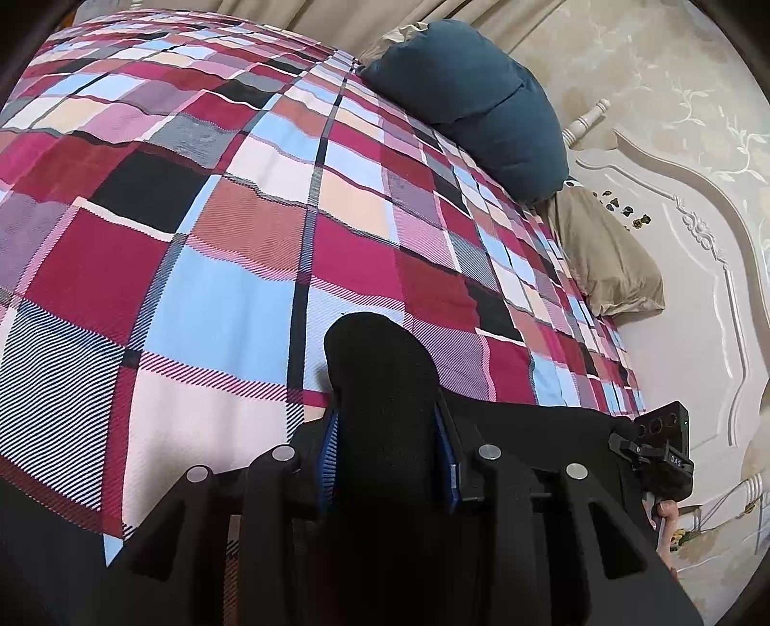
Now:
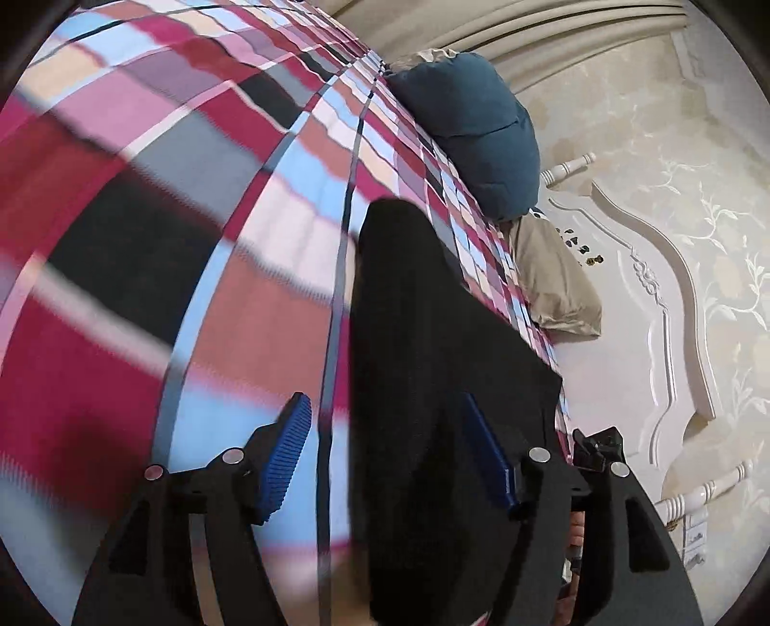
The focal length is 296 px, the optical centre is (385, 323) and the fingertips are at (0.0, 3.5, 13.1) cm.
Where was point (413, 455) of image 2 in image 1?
out of view
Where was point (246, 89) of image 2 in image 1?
[107, 196]
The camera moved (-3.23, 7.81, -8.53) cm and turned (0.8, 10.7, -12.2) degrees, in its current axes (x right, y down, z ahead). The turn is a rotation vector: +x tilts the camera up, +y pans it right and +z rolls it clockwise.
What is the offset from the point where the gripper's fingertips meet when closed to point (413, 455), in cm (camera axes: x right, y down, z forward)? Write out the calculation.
Match in image 1: out of view, so can't triangulate
Depth ≈ 12.2 cm
Right of the camera ≈ 1.3 cm
Down from the camera ≈ 5.9 cm
From the fingertips = (right, down, depth) - fingertips = (1.3, 5.9, 12.2) - (0.0, 3.5, 13.1) = (1.3, 2.4, -0.9) cm
Would closing now pinch that exact spot? no
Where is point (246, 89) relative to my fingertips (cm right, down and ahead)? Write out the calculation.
Match in image 1: (107, 196)
Lens distortion: too large to triangulate
Depth ≈ 14.6 cm
Right of the camera ≈ -10.1 cm
Down from the camera ≈ -16.9 cm
From the fingertips = (right, down, depth) - fingertips = (-10.1, -16.9, 14.6) - (0.0, 3.5, 13.1) = (-10.1, -20.4, 1.5) cm
Would closing now pinch that exact spot? no
